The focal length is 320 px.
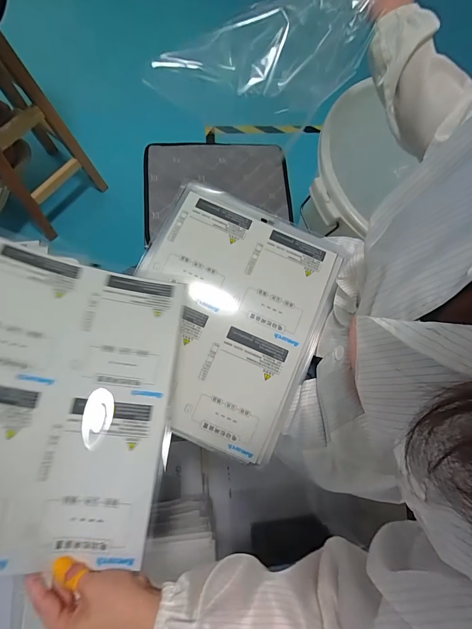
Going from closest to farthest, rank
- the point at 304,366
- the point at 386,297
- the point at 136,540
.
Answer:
the point at 386,297, the point at 136,540, the point at 304,366

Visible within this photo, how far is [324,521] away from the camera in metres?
1.012

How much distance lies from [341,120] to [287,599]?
0.879 metres

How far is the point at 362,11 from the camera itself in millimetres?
448

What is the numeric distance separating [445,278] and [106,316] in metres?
0.411

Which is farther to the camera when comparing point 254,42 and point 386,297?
point 254,42

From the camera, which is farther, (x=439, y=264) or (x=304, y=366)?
(x=304, y=366)

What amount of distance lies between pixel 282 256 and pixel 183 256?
16.4 centimetres

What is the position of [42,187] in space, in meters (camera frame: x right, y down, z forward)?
(-0.618, -0.404, 1.018)

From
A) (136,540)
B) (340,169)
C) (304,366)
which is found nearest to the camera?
(136,540)

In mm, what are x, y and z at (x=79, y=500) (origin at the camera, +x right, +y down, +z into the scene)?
(-182, 216, 371)

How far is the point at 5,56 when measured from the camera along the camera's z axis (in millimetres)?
743

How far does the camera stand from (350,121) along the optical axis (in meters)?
0.755

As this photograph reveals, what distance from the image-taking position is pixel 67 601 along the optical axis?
326mm

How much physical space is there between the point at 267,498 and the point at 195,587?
2.617ft

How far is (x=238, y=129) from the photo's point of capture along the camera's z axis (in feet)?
4.521

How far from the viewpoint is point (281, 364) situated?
0.500m

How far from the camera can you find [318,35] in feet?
1.645

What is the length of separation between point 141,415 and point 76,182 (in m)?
1.179

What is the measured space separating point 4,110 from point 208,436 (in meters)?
1.094

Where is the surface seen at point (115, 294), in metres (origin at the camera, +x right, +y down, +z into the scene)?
(-0.180, -0.030, 0.478)

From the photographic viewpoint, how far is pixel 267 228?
54.6cm
